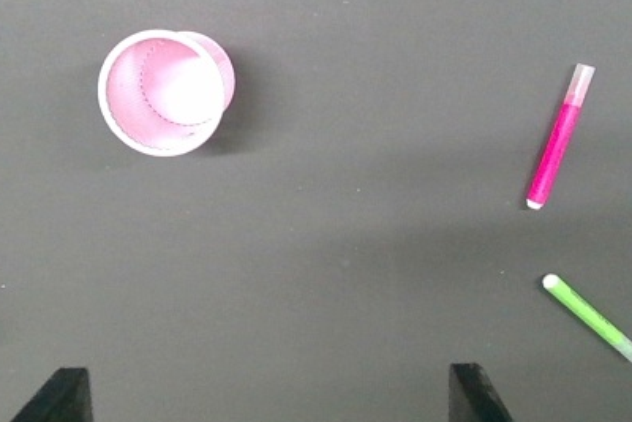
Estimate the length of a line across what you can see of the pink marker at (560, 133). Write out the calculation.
True span ~ 13.3 cm
Opposite edges: (532, 209), (587, 66)
Span in pixels = sqrt((587 - 532)**2 + (209 - 66)**2) = 153 px
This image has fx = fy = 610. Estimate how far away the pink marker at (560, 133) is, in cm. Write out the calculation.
Depth = focal length * true span / span in pixels = 610 * 13.3 / 153 = 53.0 cm
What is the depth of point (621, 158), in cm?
55.1
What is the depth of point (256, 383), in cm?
60.5
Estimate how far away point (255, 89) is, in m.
0.533
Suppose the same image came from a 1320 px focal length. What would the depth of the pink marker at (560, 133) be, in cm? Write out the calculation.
Depth = focal length * true span / span in pixels = 1320 * 13.3 / 153 = 114.7 cm
